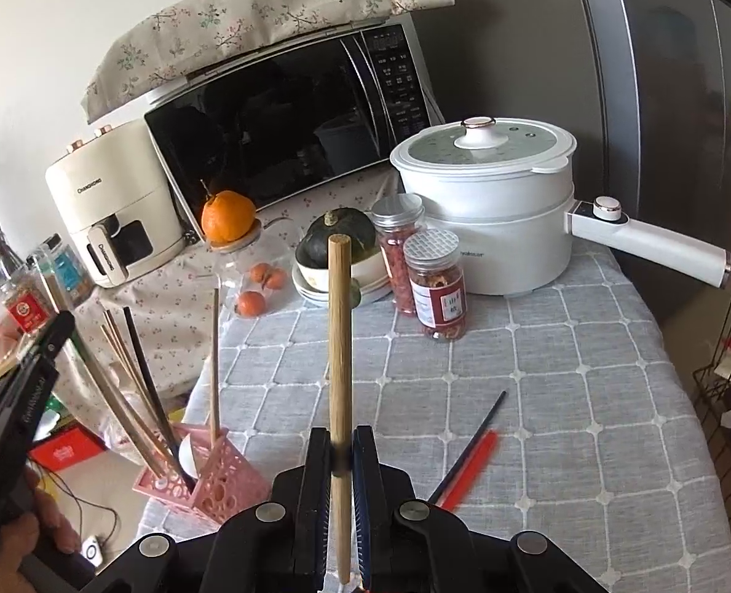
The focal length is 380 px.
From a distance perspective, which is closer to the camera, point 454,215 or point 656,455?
point 656,455

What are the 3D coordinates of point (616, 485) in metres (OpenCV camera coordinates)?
(0.213, 0.148, 0.234)

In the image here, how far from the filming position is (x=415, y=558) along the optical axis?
62 millimetres

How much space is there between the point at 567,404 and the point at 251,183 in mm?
543

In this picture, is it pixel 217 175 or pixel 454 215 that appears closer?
pixel 454 215

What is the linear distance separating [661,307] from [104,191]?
1095 millimetres

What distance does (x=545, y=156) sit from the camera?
13.46 inches

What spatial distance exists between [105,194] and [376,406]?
57.2 cm

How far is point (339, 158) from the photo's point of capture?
0.616 meters

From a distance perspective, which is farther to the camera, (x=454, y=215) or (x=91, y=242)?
(x=91, y=242)

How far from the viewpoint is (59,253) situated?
571mm

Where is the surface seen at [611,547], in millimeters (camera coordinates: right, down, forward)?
(194, 181, 195)

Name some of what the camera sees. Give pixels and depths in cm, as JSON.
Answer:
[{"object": "table", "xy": [556, 401], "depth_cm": 32.0}, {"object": "plain wooden chopstick", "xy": [339, 339], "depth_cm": 11.3}, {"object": "white pot", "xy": [488, 204], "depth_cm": 36.9}, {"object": "black chopstick", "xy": [471, 444], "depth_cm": 31.1}]

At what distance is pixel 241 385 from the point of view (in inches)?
17.67

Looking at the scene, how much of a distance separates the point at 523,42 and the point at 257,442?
720mm

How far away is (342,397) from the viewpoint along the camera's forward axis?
0.111 metres

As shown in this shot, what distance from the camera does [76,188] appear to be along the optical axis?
50.6 centimetres

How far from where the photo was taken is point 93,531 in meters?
0.613
